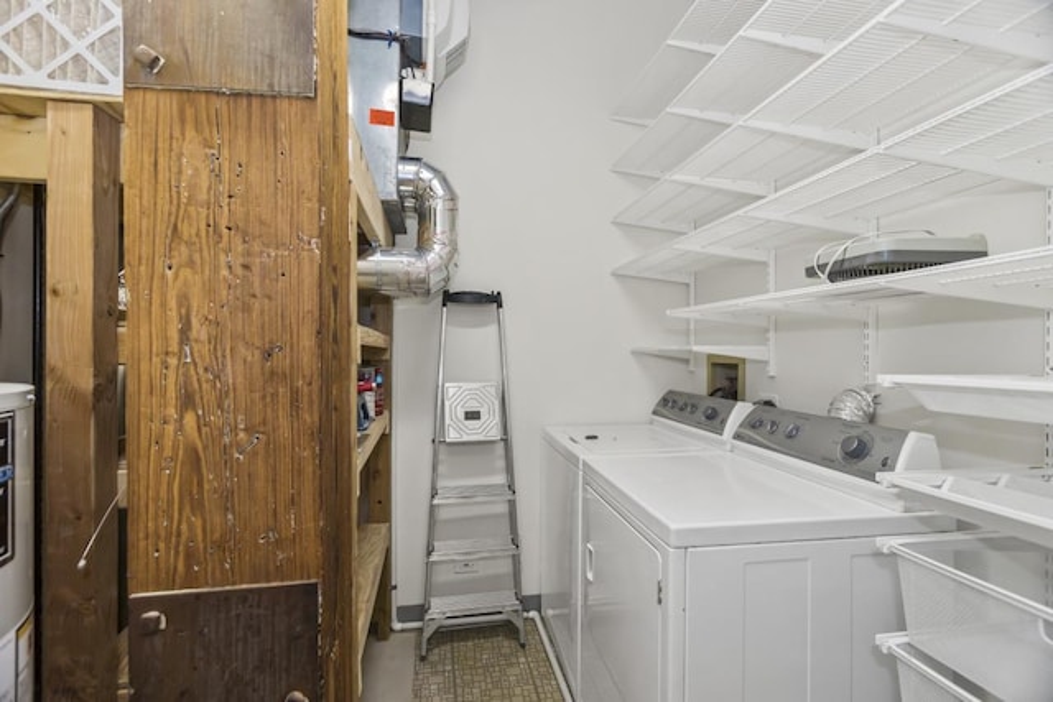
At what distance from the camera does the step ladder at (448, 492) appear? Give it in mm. I'd estimate 2433 mm.
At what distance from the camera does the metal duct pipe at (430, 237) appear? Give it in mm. I'd estimate 2176 mm.
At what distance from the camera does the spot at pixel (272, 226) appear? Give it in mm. I'd estimate 836 mm.
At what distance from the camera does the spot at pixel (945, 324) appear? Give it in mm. I'd estimate 1607 mm.
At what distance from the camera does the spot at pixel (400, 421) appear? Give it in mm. I'd estimate 2472 mm.
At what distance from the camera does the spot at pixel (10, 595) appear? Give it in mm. I'd estimate 1154 mm.
